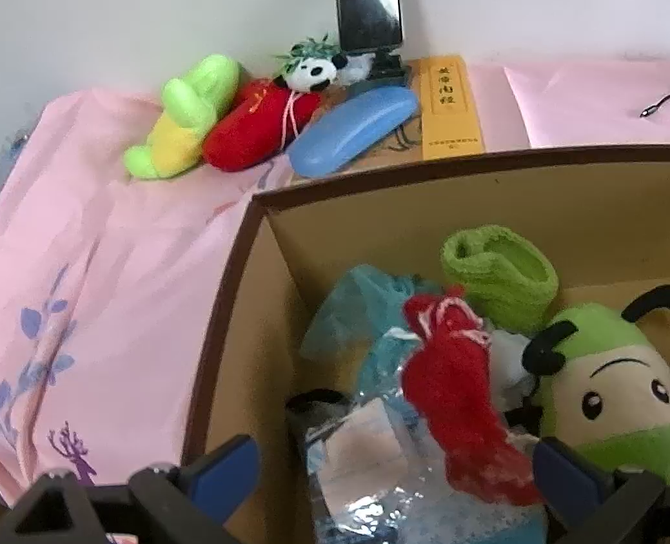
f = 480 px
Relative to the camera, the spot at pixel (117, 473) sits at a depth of 32 cm.
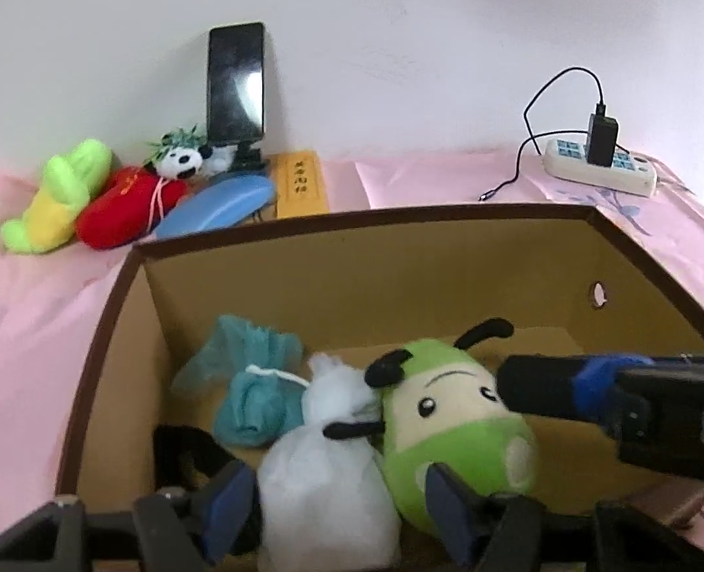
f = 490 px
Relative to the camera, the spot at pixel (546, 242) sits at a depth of 33 cm.
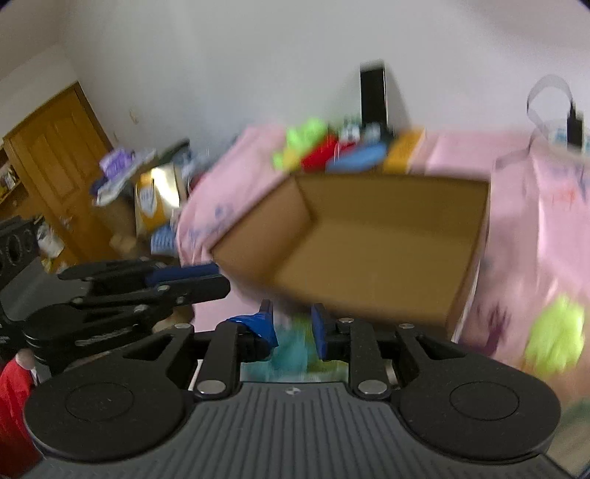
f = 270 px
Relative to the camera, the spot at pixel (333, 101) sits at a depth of 69 cm.
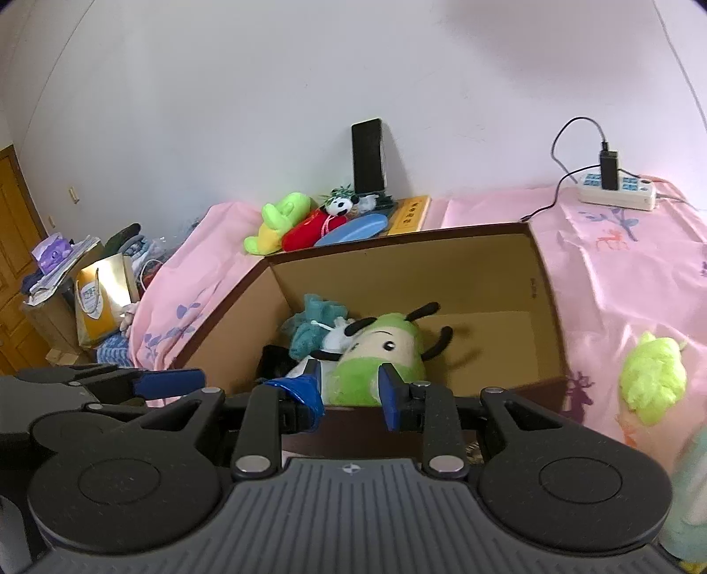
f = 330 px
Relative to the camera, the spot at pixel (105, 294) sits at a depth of 66 cm.
